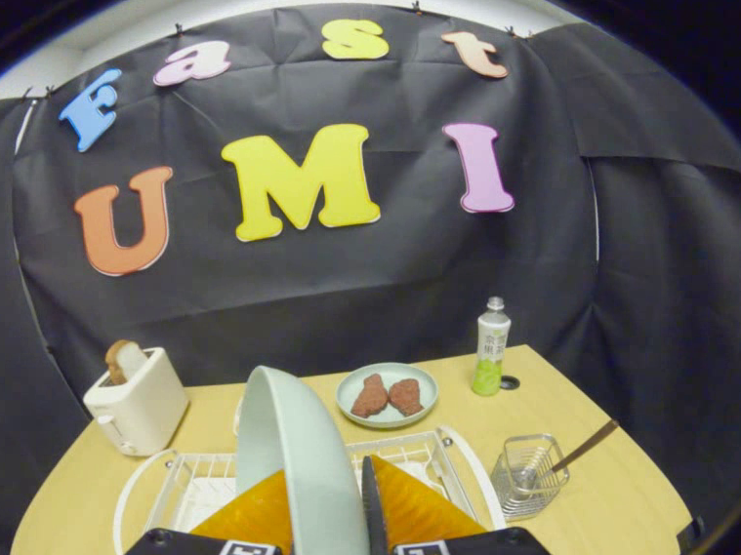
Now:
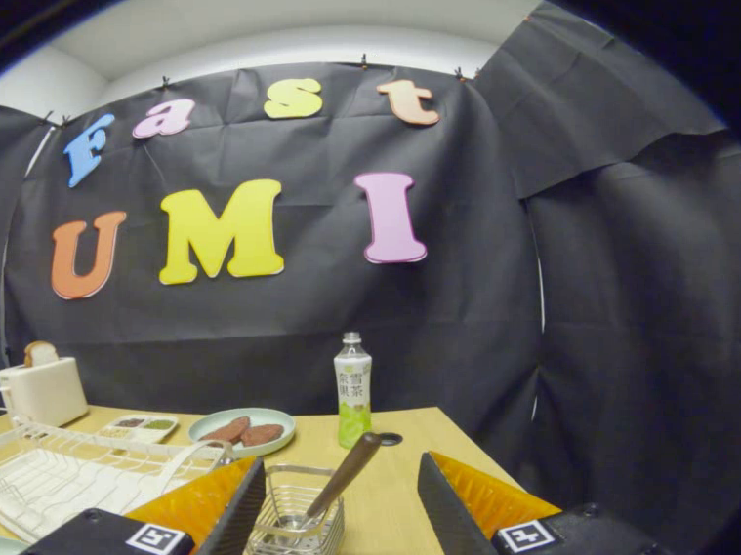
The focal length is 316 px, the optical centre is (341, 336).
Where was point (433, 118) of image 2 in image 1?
[503, 72]
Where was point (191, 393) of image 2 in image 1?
[291, 353]
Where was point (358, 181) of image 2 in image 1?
[446, 131]
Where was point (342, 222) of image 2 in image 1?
[433, 170]
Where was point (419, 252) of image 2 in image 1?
[508, 202]
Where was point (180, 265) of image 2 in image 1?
[260, 219]
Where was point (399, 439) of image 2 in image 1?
[516, 382]
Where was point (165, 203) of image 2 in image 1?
[227, 152]
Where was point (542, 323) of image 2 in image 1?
[596, 263]
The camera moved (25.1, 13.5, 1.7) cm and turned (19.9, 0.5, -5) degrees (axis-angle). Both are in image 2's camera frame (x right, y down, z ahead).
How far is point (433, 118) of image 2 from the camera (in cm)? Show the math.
Match in image 1: (503, 72)
Lens distortion: too large to triangulate
Depth ~ 74.0 cm
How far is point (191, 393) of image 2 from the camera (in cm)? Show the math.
Match in image 1: (291, 353)
Lens distortion: too large to triangulate
Depth ~ 74.5 cm
